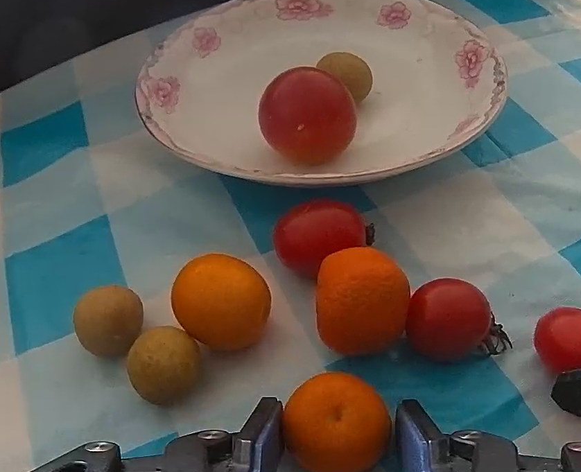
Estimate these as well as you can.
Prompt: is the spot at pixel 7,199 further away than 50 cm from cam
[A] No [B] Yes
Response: A

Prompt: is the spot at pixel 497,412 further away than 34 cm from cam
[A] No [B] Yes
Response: A

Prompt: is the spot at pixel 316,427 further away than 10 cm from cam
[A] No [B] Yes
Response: B

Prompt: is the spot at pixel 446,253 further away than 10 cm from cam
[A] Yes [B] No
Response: A

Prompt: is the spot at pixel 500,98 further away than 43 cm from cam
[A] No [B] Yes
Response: A

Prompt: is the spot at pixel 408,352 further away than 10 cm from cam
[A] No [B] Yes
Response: B

